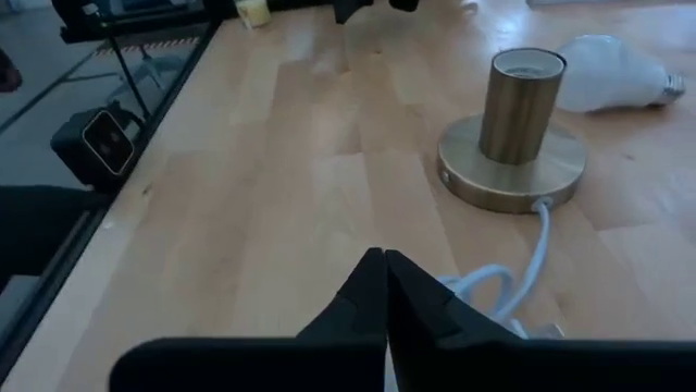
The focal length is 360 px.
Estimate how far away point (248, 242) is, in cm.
23.1
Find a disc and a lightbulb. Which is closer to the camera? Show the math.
Disc: pixel (501, 186), depth ≈ 21.8 cm
Lightbulb: pixel (614, 77), depth ≈ 26.4 cm
Compare the depths: 21.8 < 26.4
Closer: disc
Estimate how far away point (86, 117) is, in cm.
27.1
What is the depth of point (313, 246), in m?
0.223
